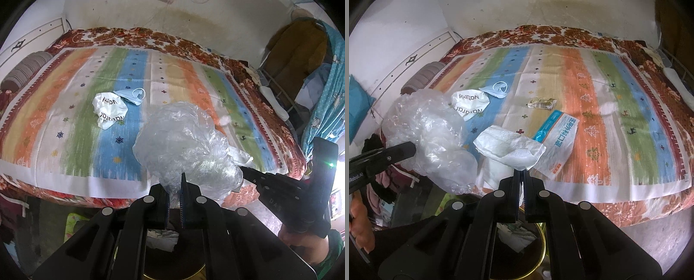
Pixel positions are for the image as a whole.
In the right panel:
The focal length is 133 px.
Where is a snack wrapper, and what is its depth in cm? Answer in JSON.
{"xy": [541, 103], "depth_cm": 40.1}
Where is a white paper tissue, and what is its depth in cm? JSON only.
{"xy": [510, 148], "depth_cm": 11.9}
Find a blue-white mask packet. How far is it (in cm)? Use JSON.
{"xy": [558, 142], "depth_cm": 30.5}
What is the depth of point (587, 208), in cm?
6.1
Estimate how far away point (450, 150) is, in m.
0.106
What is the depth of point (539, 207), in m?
0.071
